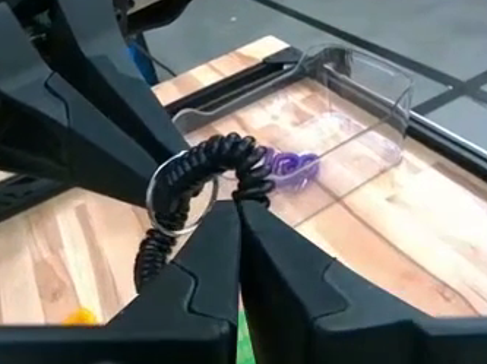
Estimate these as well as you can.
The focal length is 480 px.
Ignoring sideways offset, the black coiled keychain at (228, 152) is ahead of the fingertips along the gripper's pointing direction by 1.6 centimetres.
